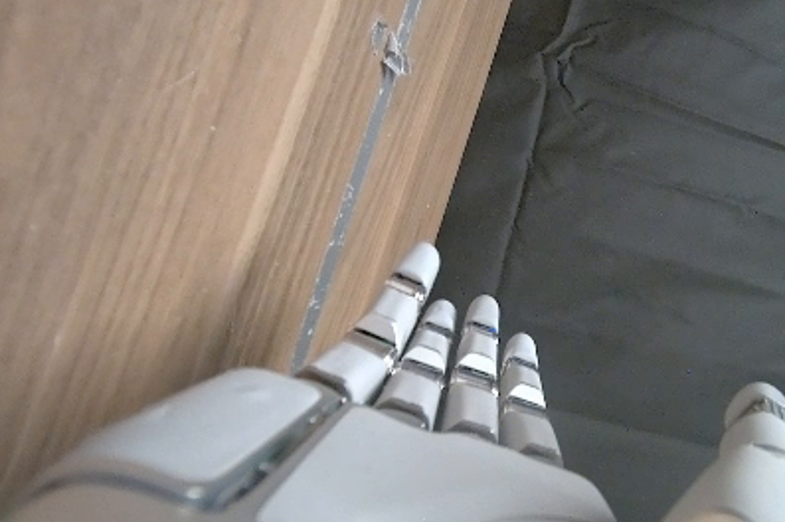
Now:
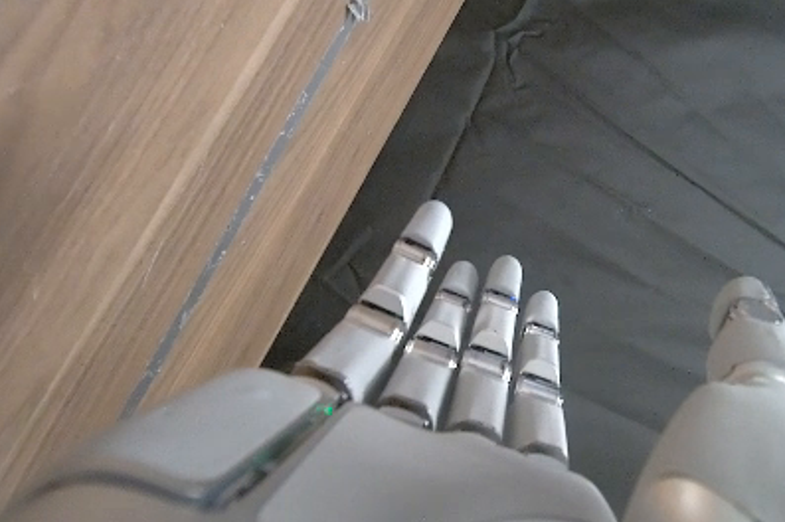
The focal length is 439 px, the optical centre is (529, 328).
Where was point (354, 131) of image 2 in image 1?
[412, 209]
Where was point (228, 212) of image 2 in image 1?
[283, 362]
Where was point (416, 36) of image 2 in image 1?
[460, 82]
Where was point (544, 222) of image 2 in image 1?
[638, 251]
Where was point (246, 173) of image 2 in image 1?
[295, 306]
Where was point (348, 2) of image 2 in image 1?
[384, 56]
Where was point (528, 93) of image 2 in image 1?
[591, 110]
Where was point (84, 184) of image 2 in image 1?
[36, 437]
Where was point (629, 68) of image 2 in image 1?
[704, 46]
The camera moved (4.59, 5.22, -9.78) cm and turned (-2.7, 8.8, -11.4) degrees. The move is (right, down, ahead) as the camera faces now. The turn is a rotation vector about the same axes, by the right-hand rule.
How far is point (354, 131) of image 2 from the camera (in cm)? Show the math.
Same point in image 1: (412, 209)
Lens distortion: small, but non-square pixels can throw off triangulation
Depth ≈ 47.1 cm
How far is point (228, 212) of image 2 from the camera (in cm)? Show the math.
Same point in image 1: (283, 362)
Lens distortion: small, but non-square pixels can throw off triangulation
Depth ≈ 31.5 cm
